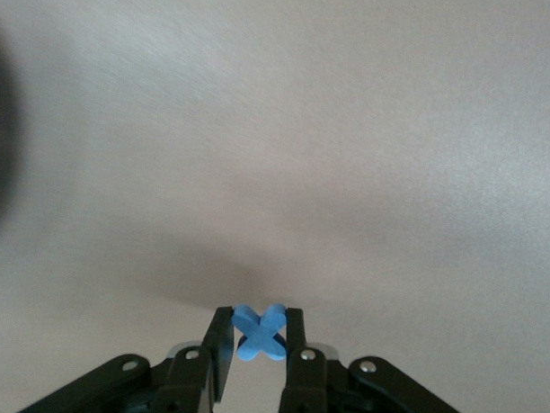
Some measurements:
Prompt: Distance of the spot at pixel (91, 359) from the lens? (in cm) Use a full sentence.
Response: Looking through the camera, the spot at pixel (91, 359) is about 20.4 cm away.

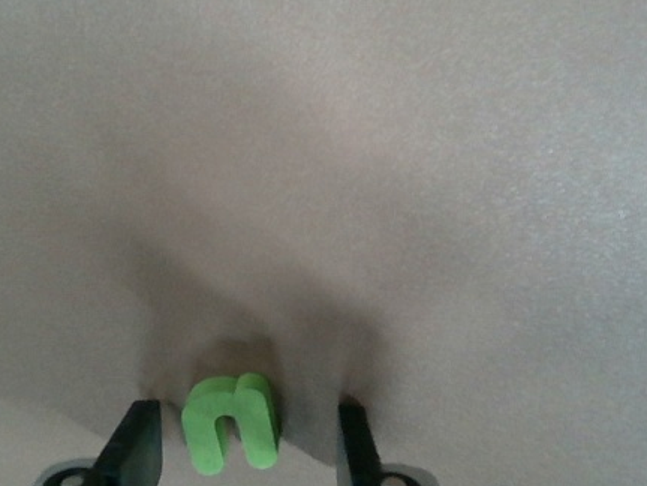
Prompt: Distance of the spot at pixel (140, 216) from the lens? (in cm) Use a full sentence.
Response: Looking through the camera, the spot at pixel (140, 216) is about 13.8 cm away.

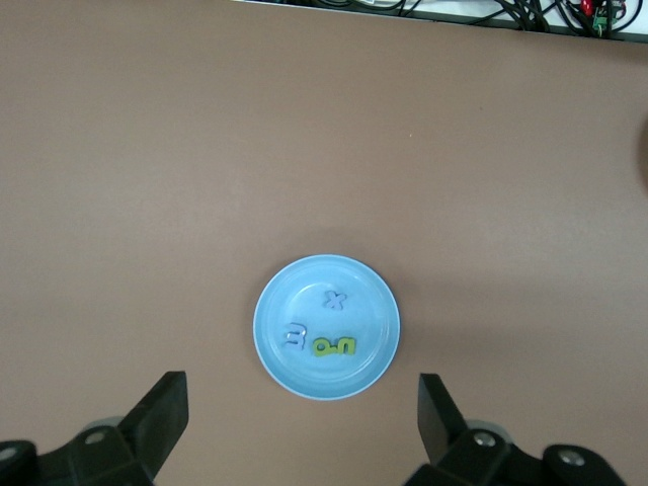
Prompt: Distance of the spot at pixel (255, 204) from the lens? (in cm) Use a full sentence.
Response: Looking through the camera, the spot at pixel (255, 204) is about 55.7 cm away.

